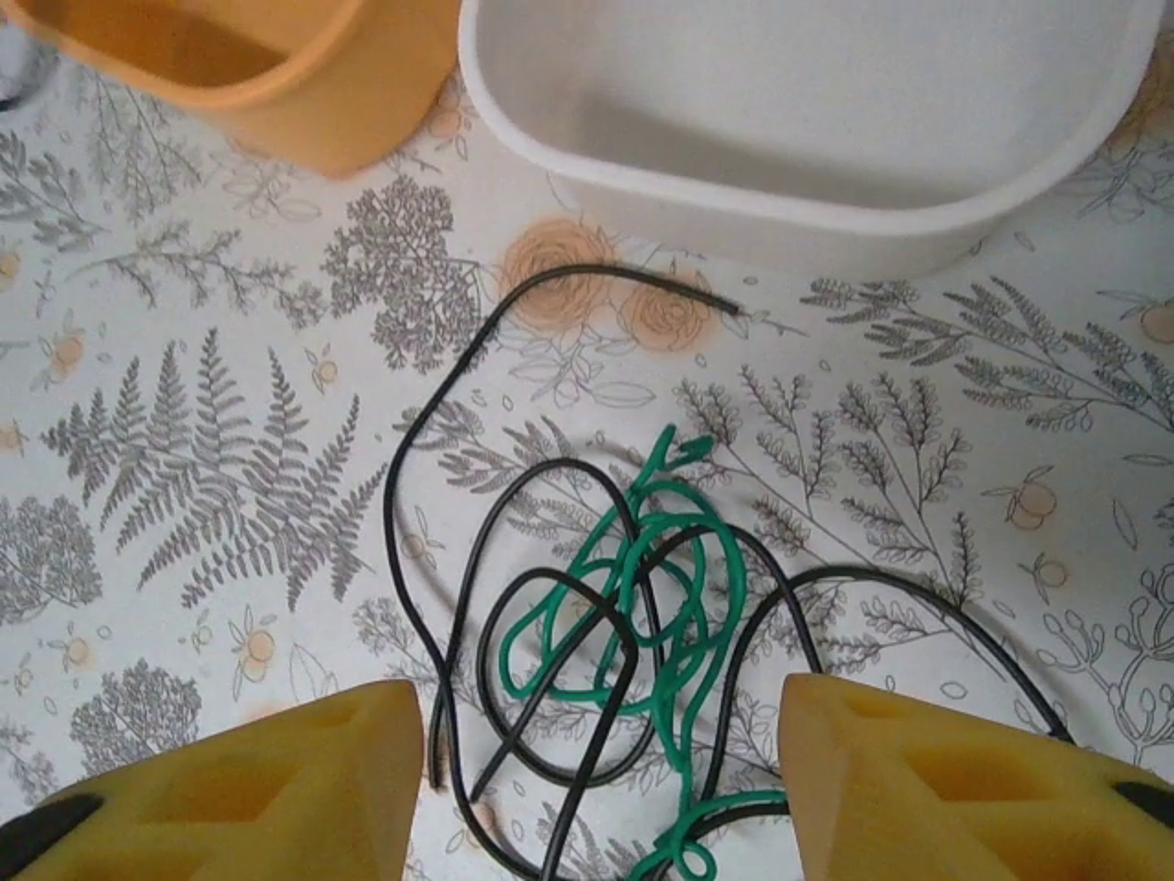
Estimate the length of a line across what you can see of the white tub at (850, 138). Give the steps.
Actual size ≈ 13.4 cm
Edge pixels: (501, 139), (1101, 139)
Size in the image = 1101 − 501 = 600 px
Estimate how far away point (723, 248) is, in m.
0.213
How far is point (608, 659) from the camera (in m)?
0.215
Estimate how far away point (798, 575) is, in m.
0.208
